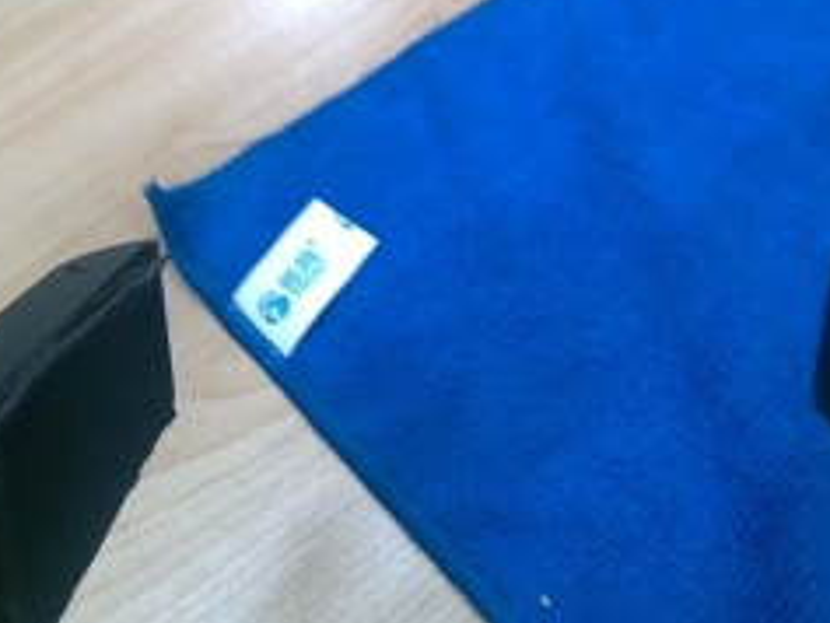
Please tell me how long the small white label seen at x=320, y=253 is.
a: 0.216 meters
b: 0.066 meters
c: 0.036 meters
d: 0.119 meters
c: 0.036 meters
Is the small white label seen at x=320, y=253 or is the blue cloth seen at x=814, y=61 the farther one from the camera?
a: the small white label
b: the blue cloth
b: the blue cloth
